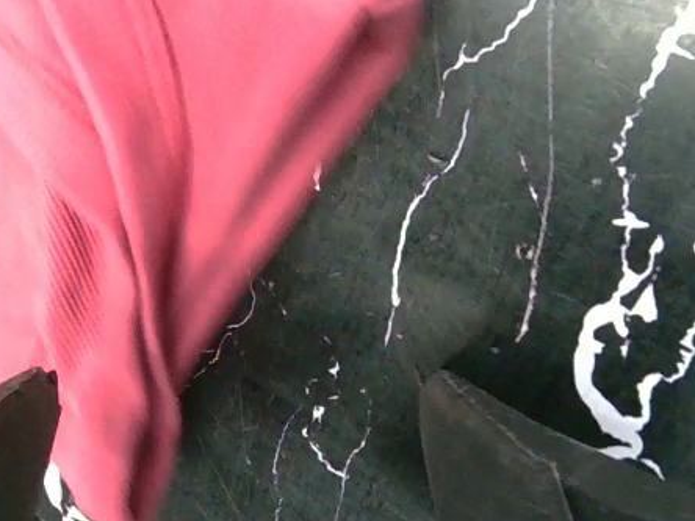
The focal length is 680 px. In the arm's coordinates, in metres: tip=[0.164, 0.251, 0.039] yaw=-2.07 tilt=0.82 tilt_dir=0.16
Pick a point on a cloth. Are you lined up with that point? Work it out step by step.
Cloth: pixel (72, 102)
Going straight down, the gripper lands at: (296, 351)
Error right in the image ≈ -0.039 m
Error up in the image ≈ 0.059 m
Image right, in the arm's axes = (cos(yaw), sin(yaw)) = (cos(-2.07), sin(-2.07)) = (-0.479, -0.878)
Image up, in the arm's axes = (-sin(yaw), cos(yaw)) = (0.878, -0.479)
Move = error right × image right + error up × image up = -0.039 × (-0.479, -0.878) + 0.059 × (0.878, -0.479) = (0.070, 0.006) m
New position = tip + move = (0.164, 0.251) + (0.070, 0.006) = (0.234, 0.257) m
Distance to move = √(0.070² + 0.006²) = 0.070 m
Lined up (within 0.02 m)? 0.070 ≥ 0.02, so no
